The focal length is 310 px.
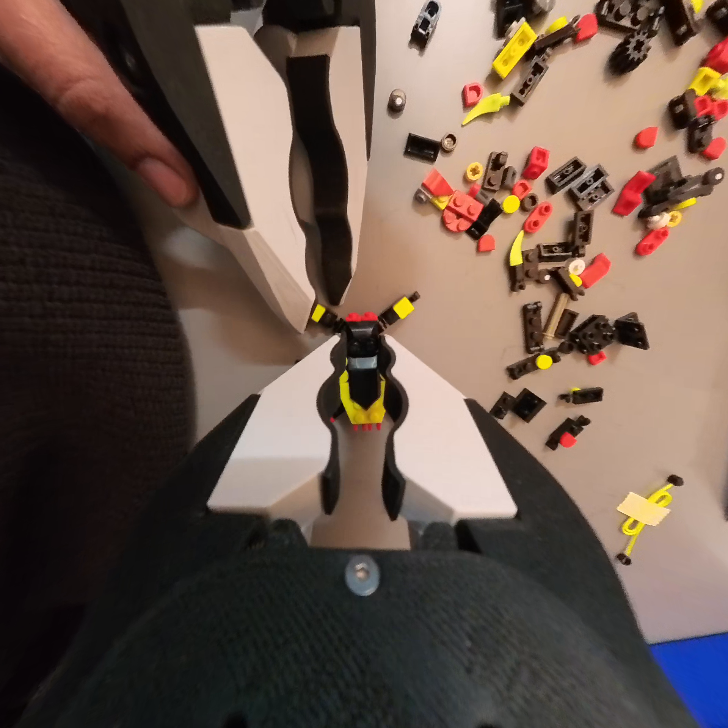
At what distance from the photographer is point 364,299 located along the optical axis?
0.553ft

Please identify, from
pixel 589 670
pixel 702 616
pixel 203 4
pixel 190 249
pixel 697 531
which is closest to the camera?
pixel 589 670

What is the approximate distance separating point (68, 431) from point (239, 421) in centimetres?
11.0

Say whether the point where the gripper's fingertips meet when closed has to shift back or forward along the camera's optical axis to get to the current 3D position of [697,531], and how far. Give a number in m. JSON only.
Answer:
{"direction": "forward", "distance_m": 0.063}

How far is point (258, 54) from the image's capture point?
0.074 m

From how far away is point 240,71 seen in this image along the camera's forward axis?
0.237 ft

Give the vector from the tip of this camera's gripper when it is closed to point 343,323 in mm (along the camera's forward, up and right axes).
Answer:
(15, 7, -11)

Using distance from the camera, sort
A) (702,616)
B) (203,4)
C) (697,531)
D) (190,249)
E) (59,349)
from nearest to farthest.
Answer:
1. (203,4)
2. (59,349)
3. (190,249)
4. (697,531)
5. (702,616)

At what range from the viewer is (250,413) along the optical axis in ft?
0.288

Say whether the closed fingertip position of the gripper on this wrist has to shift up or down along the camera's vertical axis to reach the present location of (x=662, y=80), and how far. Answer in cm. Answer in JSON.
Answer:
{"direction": "up", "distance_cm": 11.7}

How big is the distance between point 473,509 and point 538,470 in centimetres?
2.1

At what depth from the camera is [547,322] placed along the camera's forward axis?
0.561ft

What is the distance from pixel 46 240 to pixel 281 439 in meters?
0.133

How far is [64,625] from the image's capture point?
168mm

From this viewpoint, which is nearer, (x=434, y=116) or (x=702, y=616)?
(x=434, y=116)

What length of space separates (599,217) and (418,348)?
0.114 meters

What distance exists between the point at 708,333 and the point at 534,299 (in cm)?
10.6

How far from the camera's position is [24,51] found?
6.9cm

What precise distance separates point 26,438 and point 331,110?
6.72 inches

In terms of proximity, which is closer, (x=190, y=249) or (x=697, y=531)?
(x=190, y=249)

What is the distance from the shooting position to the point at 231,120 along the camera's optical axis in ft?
0.242

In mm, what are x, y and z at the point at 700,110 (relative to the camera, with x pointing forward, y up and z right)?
(143, 119, 158)

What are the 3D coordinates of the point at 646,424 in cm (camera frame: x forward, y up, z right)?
(19.2, -3.8, 17.7)

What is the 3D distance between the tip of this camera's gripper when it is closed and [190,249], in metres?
0.102

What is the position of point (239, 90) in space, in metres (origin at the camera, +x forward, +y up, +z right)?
(0.073, 0.065, -0.030)

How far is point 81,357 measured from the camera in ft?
0.437

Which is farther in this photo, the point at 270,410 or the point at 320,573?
the point at 270,410
